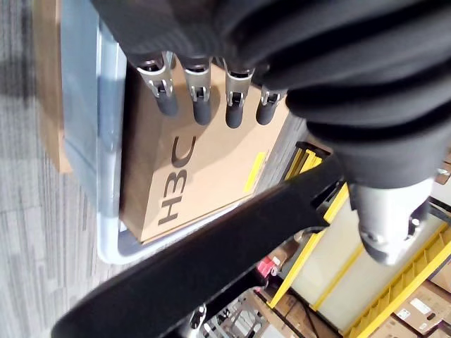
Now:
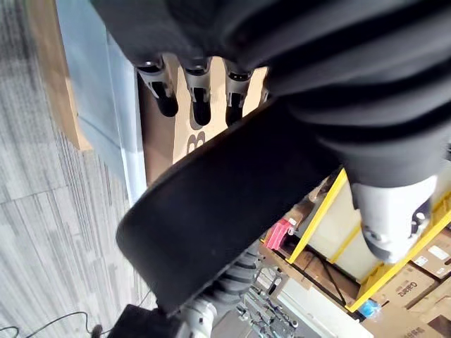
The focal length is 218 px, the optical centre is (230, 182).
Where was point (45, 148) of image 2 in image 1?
[25, 165]
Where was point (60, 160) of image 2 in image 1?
[38, 178]
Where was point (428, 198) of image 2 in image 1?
on the gripper
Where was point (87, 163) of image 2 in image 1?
[66, 184]
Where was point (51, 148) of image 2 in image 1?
[31, 165]
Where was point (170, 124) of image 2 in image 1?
[151, 157]
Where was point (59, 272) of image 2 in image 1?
[14, 300]
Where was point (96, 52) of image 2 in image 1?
[90, 82]
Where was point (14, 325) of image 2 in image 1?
out of view
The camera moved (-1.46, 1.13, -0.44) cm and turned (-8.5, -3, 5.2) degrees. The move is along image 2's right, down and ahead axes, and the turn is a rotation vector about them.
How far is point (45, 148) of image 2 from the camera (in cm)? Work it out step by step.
Match in image 1: (25, 165)
Lens distortion: small
Corrected for the turn = (25, 165) rotated by (8.5, 3, -5.2) degrees = (40, 151)
Shift in x = 40 − 45 = -5 px, too small to triangulate
Depth ≈ 68.6 cm
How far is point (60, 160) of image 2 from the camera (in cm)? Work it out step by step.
Match in image 1: (38, 178)
Lens distortion: small
Corrected for the turn = (38, 178) rotated by (8.5, 3, -5.2) degrees = (55, 163)
Shift in x = 55 − 60 = -5 px, too small to triangulate
Depth ≈ 73.6 cm
